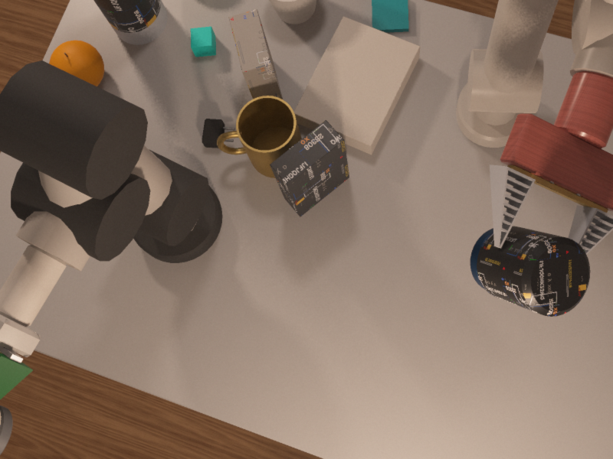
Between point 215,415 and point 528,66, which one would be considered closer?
point 528,66

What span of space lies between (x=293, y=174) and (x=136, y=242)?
302 millimetres

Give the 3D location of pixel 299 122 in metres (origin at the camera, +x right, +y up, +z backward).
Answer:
(-0.011, 0.160, -1.192)

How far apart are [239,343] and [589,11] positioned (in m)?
0.640

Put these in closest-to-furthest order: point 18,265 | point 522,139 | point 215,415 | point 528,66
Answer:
1. point 522,139
2. point 18,265
3. point 528,66
4. point 215,415

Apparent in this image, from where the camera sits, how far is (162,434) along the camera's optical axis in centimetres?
195.2

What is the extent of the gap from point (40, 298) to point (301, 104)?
0.493 m

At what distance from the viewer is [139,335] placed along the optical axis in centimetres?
114.4

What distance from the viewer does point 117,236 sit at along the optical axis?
2.876 feet

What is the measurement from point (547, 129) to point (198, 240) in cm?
55.0

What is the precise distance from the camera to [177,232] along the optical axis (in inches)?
40.81

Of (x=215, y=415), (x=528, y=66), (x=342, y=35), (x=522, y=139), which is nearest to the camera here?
(x=522, y=139)

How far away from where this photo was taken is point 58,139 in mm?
743

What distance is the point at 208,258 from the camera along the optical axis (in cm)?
116.2

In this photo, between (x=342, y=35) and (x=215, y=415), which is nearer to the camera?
(x=215, y=415)

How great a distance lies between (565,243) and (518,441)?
42.9cm

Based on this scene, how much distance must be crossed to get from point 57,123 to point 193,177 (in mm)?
290

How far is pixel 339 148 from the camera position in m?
1.035

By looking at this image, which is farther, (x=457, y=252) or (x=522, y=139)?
(x=457, y=252)

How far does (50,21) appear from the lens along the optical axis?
89.16 inches

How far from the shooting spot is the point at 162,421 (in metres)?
1.960

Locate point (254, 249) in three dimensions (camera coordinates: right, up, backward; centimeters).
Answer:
(-7.6, -3.0, -115.9)

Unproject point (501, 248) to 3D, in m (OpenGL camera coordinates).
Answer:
(0.188, -0.018, -0.765)
